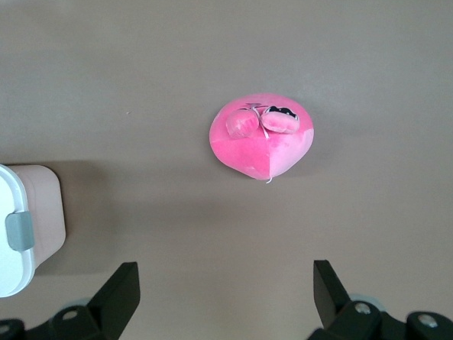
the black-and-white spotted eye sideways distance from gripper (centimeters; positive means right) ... +5.3
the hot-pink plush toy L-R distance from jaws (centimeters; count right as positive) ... +3.8
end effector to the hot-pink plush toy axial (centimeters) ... 29.9
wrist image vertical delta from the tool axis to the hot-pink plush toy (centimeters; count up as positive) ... +6.3
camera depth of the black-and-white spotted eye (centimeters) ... 44.6
